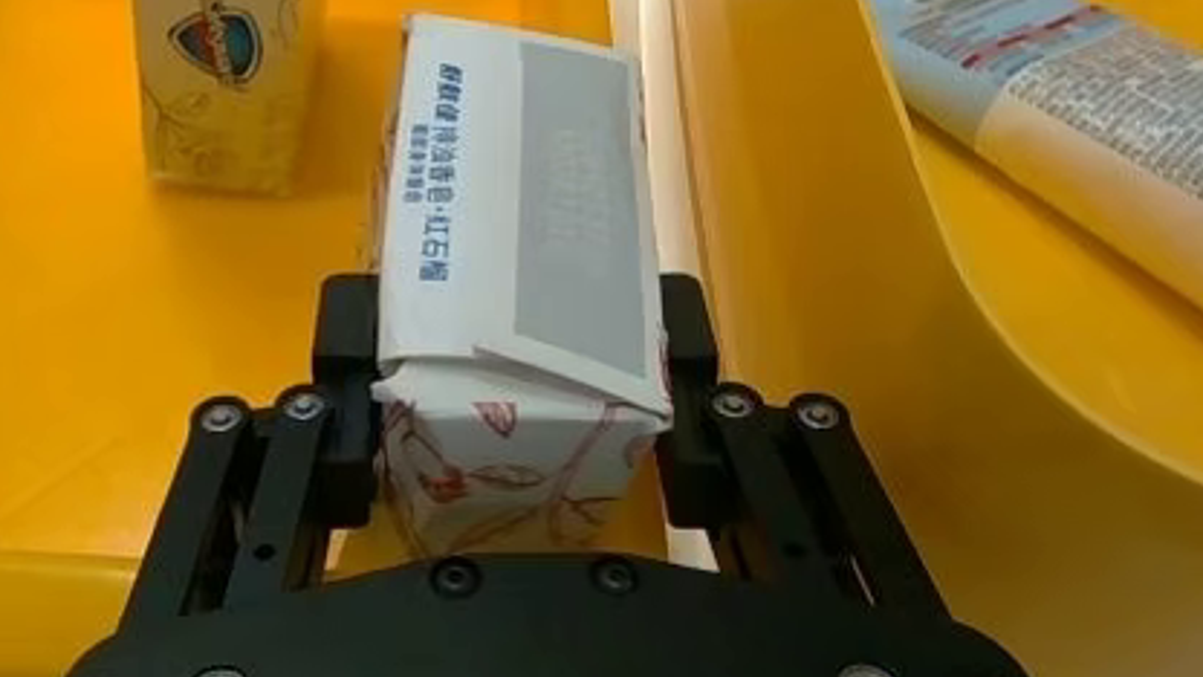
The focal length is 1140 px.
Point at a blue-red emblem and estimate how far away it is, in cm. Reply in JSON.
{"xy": [215, 39], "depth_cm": 23.0}
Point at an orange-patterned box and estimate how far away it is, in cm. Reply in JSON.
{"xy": [513, 270], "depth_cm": 15.1}
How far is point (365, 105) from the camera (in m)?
0.29
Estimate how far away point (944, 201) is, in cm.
27.8
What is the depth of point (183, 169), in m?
0.26
